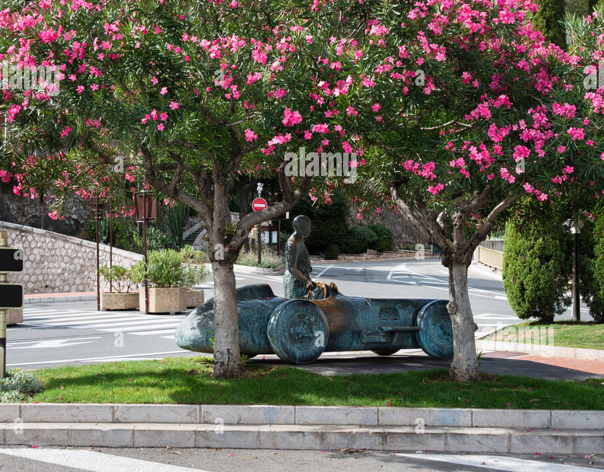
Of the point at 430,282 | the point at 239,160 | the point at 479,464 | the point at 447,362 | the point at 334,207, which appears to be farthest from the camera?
the point at 334,207

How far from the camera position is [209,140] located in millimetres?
8671

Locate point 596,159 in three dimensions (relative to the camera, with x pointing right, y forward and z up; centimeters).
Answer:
(307, 777, 79)

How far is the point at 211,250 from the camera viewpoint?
9670 mm

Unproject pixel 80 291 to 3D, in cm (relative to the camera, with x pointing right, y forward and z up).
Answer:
(-873, 3020, -218)

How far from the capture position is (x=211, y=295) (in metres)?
24.8

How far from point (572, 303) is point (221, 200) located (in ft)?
34.6

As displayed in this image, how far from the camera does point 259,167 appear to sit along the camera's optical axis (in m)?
11.2

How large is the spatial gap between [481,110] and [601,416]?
348 centimetres

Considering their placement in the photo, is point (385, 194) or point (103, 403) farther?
point (385, 194)

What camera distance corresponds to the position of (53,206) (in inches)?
437

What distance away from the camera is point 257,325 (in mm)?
10526

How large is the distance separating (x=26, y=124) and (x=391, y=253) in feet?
163

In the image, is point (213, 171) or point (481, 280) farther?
point (481, 280)

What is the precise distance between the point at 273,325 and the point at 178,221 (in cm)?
3147

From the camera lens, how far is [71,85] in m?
8.22

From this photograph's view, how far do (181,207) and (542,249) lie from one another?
1032 inches

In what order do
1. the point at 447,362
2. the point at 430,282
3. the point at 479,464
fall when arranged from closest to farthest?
the point at 479,464, the point at 447,362, the point at 430,282

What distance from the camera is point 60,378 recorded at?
31.6 feet

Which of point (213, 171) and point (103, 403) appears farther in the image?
point (213, 171)

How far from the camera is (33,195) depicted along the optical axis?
10642mm

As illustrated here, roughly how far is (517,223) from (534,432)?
446 centimetres

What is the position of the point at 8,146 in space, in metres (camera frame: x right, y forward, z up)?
(-3.71, 9.59, 1.13)
